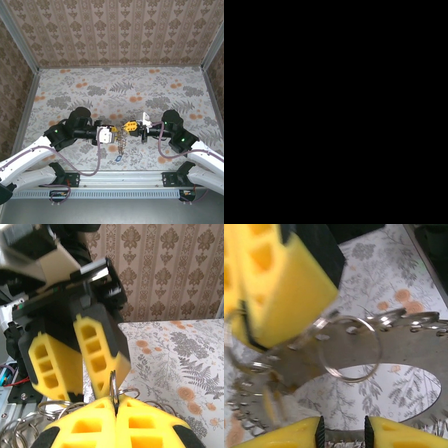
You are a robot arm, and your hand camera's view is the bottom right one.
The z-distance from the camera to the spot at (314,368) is 9.9 cm.
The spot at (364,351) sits 9.5 cm from the camera.
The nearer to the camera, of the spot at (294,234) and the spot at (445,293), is the spot at (294,234).
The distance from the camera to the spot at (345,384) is 36.6 cm.
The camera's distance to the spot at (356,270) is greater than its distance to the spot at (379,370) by 15.2 cm.
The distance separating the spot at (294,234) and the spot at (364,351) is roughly 5.2 cm.
